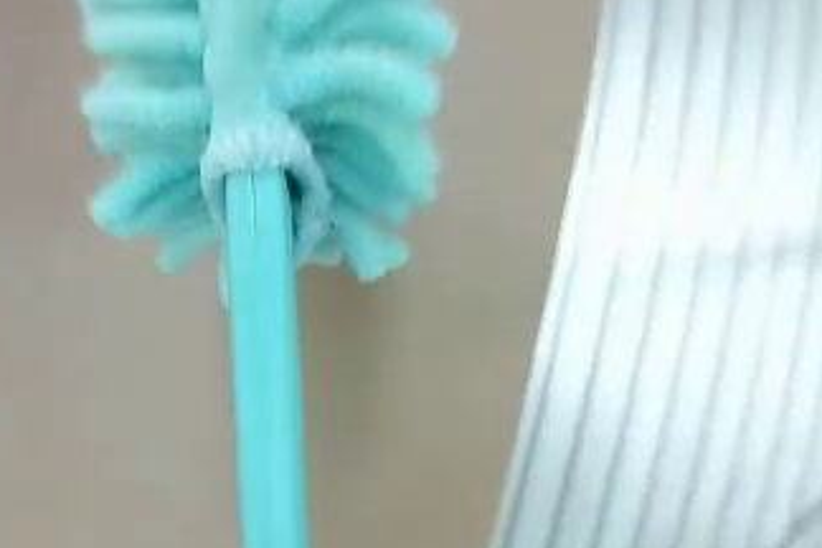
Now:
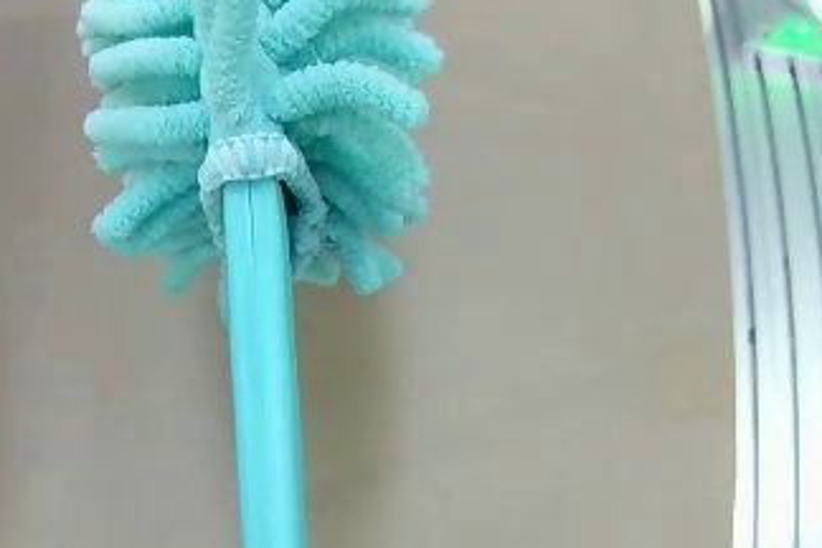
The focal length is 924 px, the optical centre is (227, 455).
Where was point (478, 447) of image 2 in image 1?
hidden
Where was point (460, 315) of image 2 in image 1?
hidden
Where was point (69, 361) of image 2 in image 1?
out of view
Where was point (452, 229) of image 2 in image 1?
out of view
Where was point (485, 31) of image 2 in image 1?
out of view
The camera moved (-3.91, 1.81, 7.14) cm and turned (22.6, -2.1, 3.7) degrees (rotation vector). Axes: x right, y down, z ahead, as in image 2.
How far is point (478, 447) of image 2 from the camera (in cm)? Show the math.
Same point in image 1: hidden, so can't triangulate
Depth by eye ≈ 37.9 cm
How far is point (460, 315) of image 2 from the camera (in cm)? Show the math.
Same point in image 1: hidden, so can't triangulate
Depth by eye ≈ 39.2 cm
